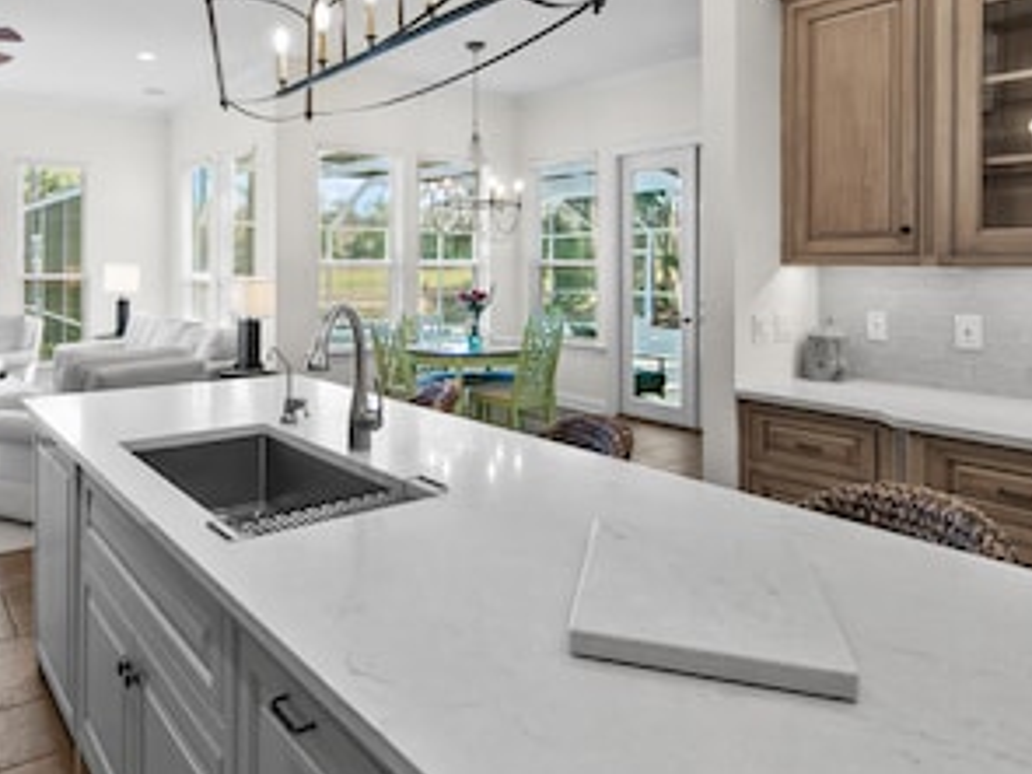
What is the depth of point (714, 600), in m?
1.008
